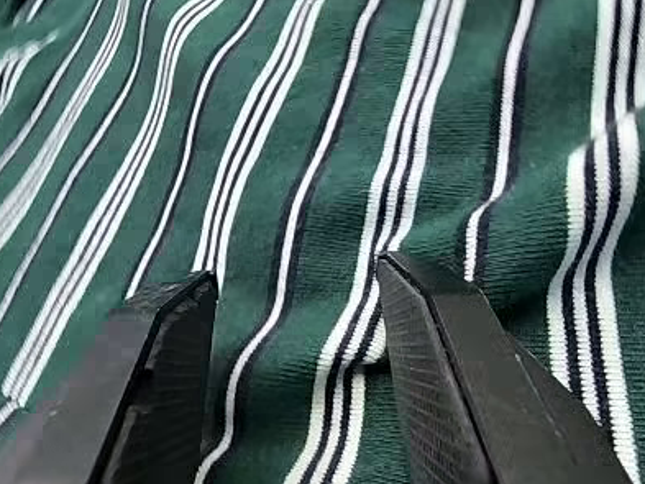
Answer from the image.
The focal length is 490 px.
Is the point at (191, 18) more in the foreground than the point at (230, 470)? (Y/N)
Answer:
N.
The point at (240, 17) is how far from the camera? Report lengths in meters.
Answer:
Roughly 0.17 metres.
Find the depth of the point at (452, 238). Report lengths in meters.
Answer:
Roughly 0.10 metres.
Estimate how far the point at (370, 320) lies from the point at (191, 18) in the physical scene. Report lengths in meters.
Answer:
Roughly 0.14 metres.
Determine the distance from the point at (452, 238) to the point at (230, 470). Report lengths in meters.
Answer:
Roughly 0.06 metres.
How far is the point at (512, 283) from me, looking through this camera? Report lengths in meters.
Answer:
Roughly 0.09 metres.
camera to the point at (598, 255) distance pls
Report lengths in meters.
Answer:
Roughly 0.09 metres.
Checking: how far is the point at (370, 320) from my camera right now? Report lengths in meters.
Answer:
Roughly 0.10 metres.
